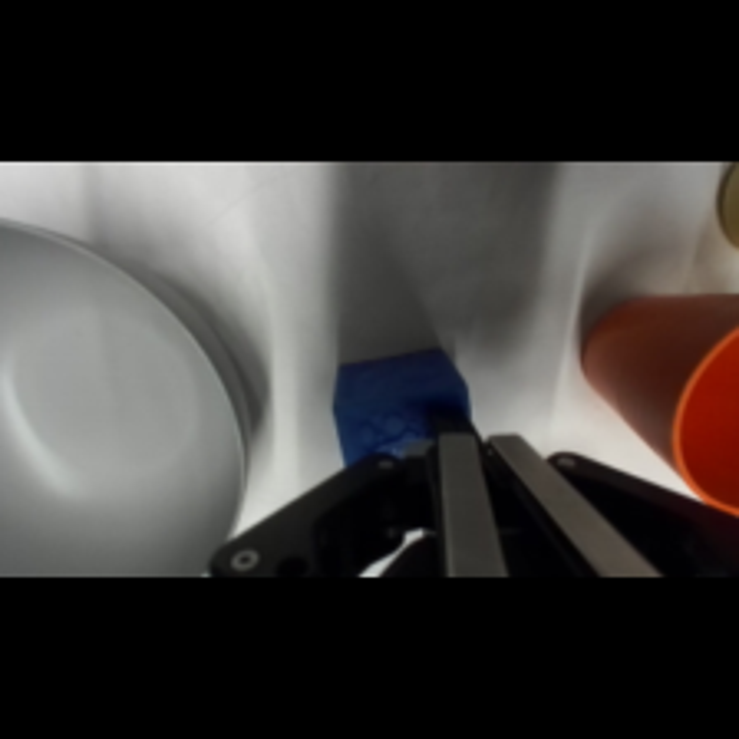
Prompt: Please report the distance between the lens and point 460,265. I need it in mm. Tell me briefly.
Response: 197 mm from the camera.

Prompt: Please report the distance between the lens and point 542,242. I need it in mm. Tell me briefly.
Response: 195 mm from the camera.

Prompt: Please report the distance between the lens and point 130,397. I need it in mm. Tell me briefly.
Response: 213 mm from the camera.

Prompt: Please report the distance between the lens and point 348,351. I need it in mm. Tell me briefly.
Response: 209 mm from the camera.

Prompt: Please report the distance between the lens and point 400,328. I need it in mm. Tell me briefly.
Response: 206 mm from the camera.

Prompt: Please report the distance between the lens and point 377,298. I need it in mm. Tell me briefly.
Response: 201 mm from the camera.

